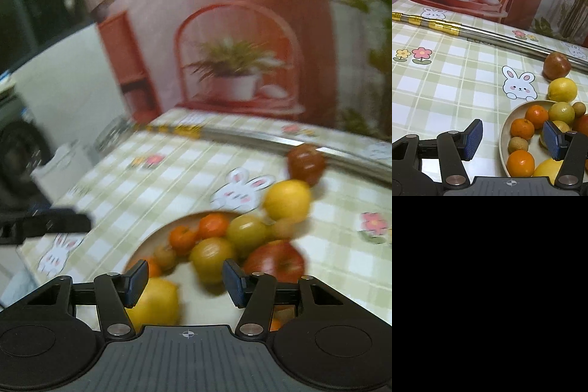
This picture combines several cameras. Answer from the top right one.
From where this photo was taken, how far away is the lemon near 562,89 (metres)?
Roughly 0.340m.

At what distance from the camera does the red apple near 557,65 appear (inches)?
Somewhere near 15.6in.

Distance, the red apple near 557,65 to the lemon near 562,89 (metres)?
Roughly 0.074m in a straight line.

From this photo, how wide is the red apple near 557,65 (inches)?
The red apple near 557,65: about 2.3in.

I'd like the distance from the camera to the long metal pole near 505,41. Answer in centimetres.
Estimated at 44.8cm.

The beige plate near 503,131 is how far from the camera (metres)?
Around 0.253m.

